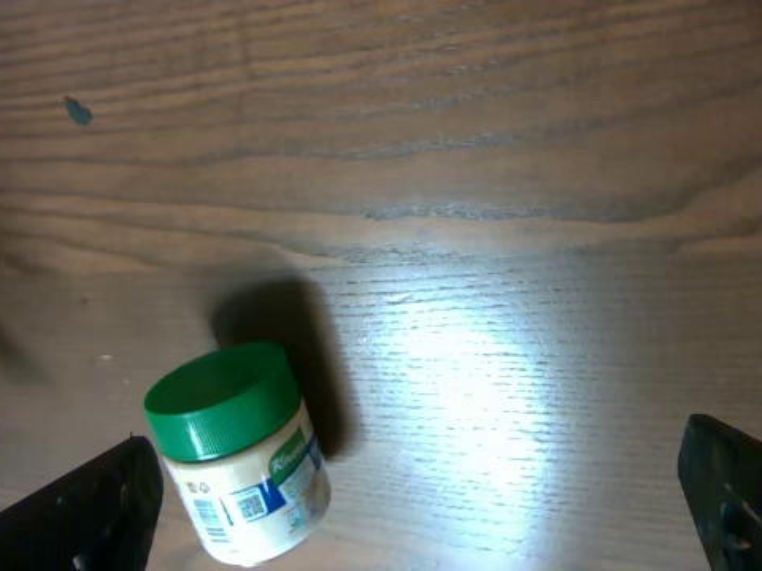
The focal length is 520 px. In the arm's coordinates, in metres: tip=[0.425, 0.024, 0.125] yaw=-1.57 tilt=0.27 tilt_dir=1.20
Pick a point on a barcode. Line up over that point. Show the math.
Barcode: at (205, 506)
Going straight down, the gripper lands at: (487, 265)
Error right in the image ≈ -0.107 m
Error up in the image ≈ -0.097 m
Image right, in the arm's axes = (cos(yaw), sin(yaw)) = (cos(-1.57), sin(-1.57)) = (0.001, -1.000)
Image up, in the arm's axes = (-sin(yaw), cos(yaw)) = (1.000, 0.001)
Move = error right * image right + error up * image up = -0.107 * (0.001, -1.000) + (-0.097) * (1.000, 0.001) = (-0.097, 0.107) m
Target = tip + move = (0.425, 0.024) + (-0.097, 0.107) = (0.328, 0.131) m
Length of the move = sqrt((-0.097)^2 + 0.107^2) = 0.144 m
Lined up to begin with (within 0.02 m)? 0.144 >= 0.02, so no
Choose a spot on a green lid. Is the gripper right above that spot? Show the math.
Green lid: at (226, 398)
Going straight down, the gripper lands at: (487, 265)
Error right in the image ≈ -0.098 m
Error up in the image ≈ -0.049 m
Image right, in the arm's axes = (cos(yaw), sin(yaw)) = (cos(-1.57), sin(-1.57)) = (0.001, -1.000)
Image up, in the arm's axes = (-sin(yaw), cos(yaw)) = (1.000, 0.001)
Move = error right * image right + error up * image up = -0.098 * (0.001, -1.000) + (-0.049) * (1.000, 0.001) = (-0.049, 0.098) m
Target = tip + move = (0.425, 0.024) + (-0.049, 0.098) = (0.376, 0.122) m
Length of the move = sqrt((-0.049)^2 + 0.098^2) = 0.110 m
Lined up (within 0.02 m)? 0.110 >= 0.02, so no
